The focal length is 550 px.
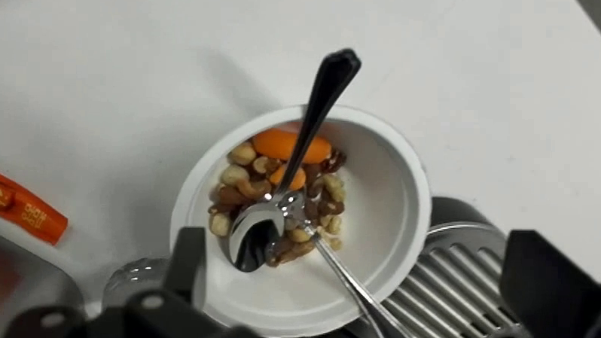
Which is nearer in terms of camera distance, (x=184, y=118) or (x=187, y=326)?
(x=187, y=326)

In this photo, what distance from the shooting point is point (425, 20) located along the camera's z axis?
0.348 m

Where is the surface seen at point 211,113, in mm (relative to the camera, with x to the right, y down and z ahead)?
(-55, -34, 338)

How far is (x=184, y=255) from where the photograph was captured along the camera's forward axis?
135 mm

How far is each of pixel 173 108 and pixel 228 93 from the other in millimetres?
35

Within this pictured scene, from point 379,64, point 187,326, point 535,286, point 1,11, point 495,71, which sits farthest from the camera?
point 495,71

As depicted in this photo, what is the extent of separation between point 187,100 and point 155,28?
1.80 inches

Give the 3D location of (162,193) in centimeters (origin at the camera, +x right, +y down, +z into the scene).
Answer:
(-9.0, 1.6, 35.2)

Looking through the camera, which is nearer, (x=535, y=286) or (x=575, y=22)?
(x=535, y=286)

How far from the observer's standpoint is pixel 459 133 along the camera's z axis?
1.278 feet

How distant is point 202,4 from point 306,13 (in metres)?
0.061

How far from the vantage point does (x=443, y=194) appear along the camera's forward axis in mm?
408

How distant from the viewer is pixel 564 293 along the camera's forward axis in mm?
135

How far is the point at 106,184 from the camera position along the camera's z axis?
339mm

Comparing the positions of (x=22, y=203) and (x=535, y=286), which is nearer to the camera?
(x=535, y=286)

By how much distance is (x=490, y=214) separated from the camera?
0.426m

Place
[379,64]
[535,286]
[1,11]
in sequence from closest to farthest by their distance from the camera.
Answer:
[535,286]
[1,11]
[379,64]

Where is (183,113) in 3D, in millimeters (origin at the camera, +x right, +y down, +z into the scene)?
(-72, -34, 333)

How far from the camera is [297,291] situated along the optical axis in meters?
0.378

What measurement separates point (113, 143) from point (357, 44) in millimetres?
161

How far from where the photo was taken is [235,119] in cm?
34.3

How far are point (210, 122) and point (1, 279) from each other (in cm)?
15.6

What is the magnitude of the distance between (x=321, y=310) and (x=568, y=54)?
0.235m
